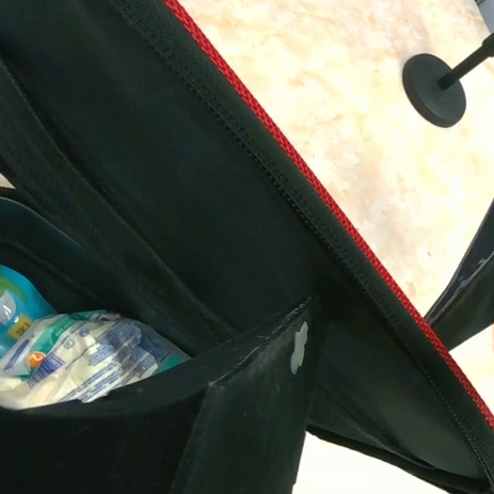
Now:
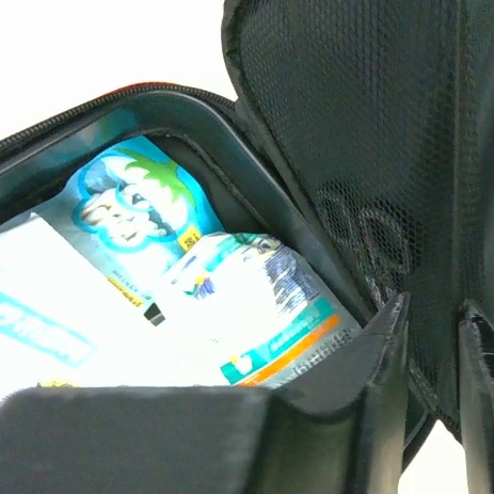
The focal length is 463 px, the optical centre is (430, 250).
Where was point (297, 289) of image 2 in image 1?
[145, 354]
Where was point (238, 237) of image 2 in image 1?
[73, 316]
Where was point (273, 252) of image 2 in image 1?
[113, 323]
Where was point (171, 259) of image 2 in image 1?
[1, 350]
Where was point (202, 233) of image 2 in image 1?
[32, 319]
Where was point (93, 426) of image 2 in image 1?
on the gripper
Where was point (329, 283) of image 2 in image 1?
[176, 342]
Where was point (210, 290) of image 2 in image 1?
[49, 370]
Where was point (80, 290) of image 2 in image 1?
out of view
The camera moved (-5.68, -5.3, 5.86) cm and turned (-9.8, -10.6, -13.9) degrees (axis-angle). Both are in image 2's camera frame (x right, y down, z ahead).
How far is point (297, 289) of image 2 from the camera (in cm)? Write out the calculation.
Same point in image 1: (145, 354)
Lens distortion: small
Corrected for the turn = (145, 354) rotated by (9.8, 10.6, 13.9) degrees = (248, 214)
Shift in y = 214 − 289 = -75 px
Pixels from centre = 214 − 250 = -36 px
Depth = (focal length × move down − pixels from centre × move ahead) ÷ shift = (463 × (-5.3) − (-36) × 5.86) ÷ (-75) = (-2453.9 − (-210.96)) ÷ (-75) = -2242.94 ÷ (-75) = 29.9 cm
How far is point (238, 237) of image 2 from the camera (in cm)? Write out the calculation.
Same point in image 1: (73, 316)
Lens distortion: small
Corrected for the turn = (73, 316) rotated by (9.8, 10.6, 13.9) degrees = (196, 165)
Shift in y = 165 − 237 = -72 px
Pixels from centre = 165 − 250 = -85 px
Depth = (focal length × move down − pixels from centre × move ahead) ÷ shift = (463 × (-5.3) − (-85) × 5.86) ÷ (-72) = (-2453.9 − (-498.1)) ÷ (-72) = -1955.8 ÷ (-72) = 27.2 cm
